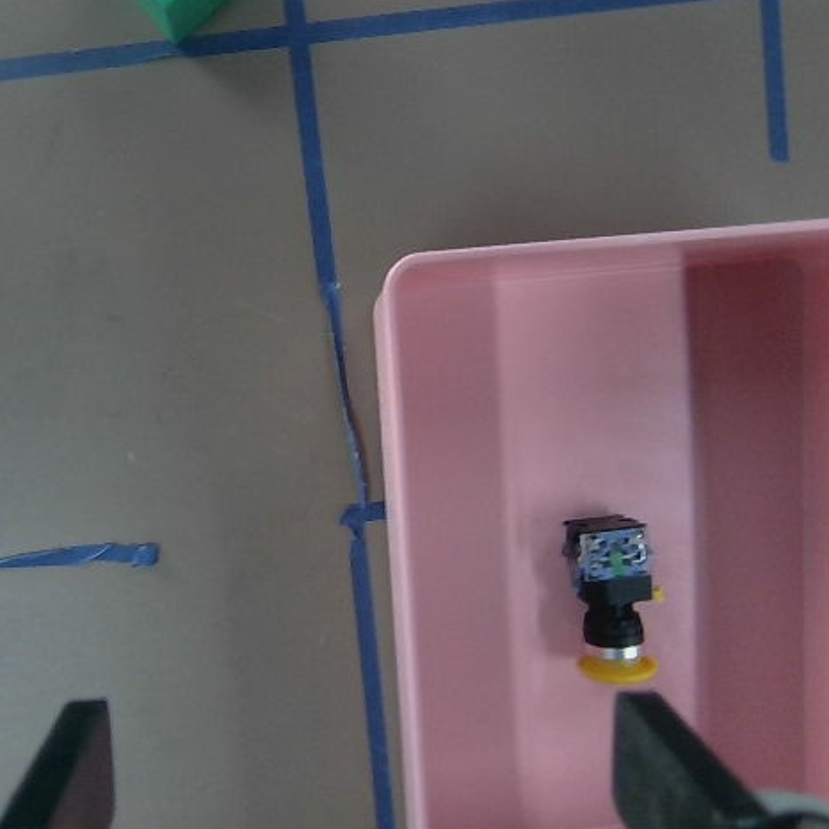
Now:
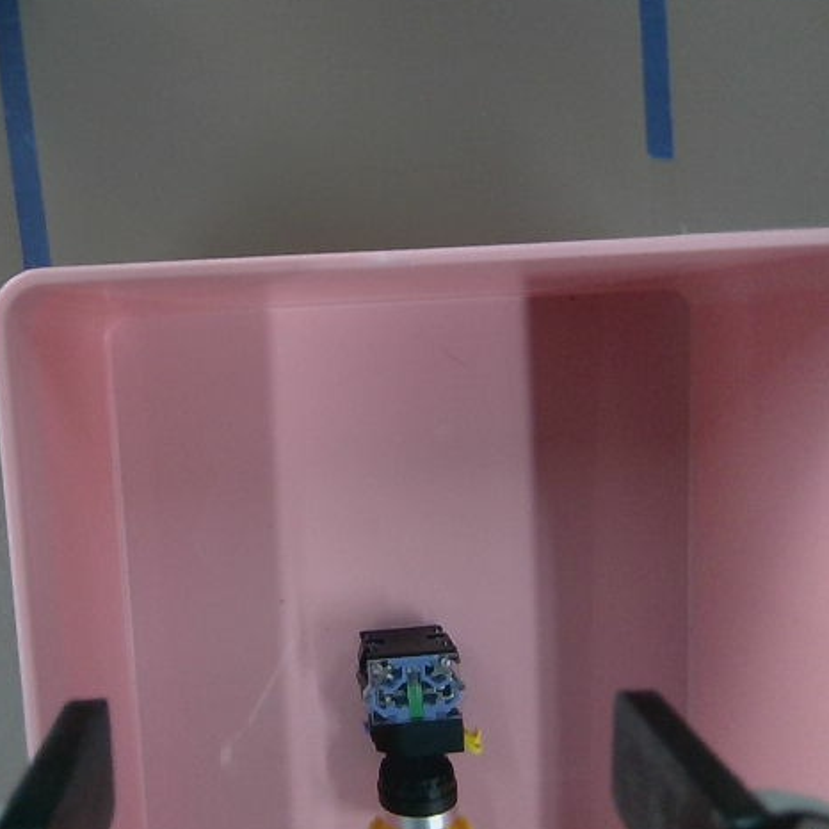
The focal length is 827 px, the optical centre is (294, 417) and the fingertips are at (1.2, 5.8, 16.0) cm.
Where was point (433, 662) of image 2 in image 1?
[628, 535]
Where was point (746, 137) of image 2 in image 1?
out of view
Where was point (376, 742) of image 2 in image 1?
[584, 597]
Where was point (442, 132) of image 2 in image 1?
[619, 147]
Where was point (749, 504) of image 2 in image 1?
out of view
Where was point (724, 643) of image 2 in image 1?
out of view
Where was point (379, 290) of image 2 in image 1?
[575, 265]
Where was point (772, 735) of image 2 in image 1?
out of view
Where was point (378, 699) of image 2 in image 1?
[590, 563]
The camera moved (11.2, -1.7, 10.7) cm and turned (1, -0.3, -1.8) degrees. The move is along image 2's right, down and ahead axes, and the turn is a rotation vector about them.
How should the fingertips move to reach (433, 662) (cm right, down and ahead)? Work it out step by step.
In image 1: (628, 535)
Lens distortion: small
With the camera's turn undone = (628, 535) rotated by (-1, 0.3, 1.8) degrees = (630, 561)
Shift in x = 630 - 433 = 197 px
Pixels from centre = 630 - 294 = 336 px
Depth = (focal length * move right - pixels from centre * move ahead) / shift = (827 * 11.2 - 336 * 10.7) / 197 = (9262.4 - 3595.2) / 197 = 5667.2 / 197 = 28.8 cm
Right of the camera = (x - centre x) * depth / focal length = (433 - 294) * 28.8 / 827 = 4.8 cm
Down from the camera = (y - centre y) * depth / focal length = (662 - 417) * 28.8 / 827 = 8.5 cm
From the fingertips = (right, down, depth) - fingertips = (4.8, 8.5, 28.8) - (1.2, 5.8, 16.0) = (3.6, 2.7, 12.8) cm
Is that point where the fingertips would close? no
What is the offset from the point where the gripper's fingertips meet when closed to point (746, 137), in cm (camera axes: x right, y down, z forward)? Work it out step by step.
In image 1: out of view, so can't triangulate
Estimated depth ~ 30.3 cm
Right of the camera = (x - centre x) * depth / focal length = (746 - 294) * 30.3 / 827 = 16.6 cm
Down from the camera = (y - centre y) * depth / focal length = (137 - 417) * 30.3 / 827 = -10.3 cm
From the fingertips = (right, down, depth) - fingertips = (16.6, -10.3, 30.3) - (1.2, 5.8, 16.0) = (15.4, -16.1, 14.3) cm
Is that point where the fingertips would close? no
